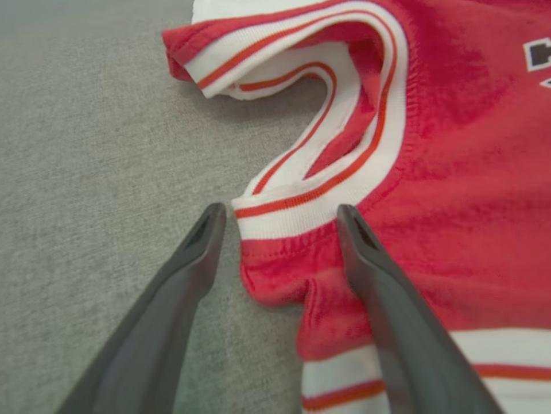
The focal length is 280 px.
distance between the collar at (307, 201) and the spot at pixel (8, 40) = 0.277m
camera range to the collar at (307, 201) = 0.100m
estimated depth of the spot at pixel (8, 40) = 0.203m
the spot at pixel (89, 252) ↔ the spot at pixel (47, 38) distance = 0.203m
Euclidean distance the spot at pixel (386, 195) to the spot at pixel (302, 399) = 0.071m
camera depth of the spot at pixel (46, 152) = 0.126m
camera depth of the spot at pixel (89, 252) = 0.099m
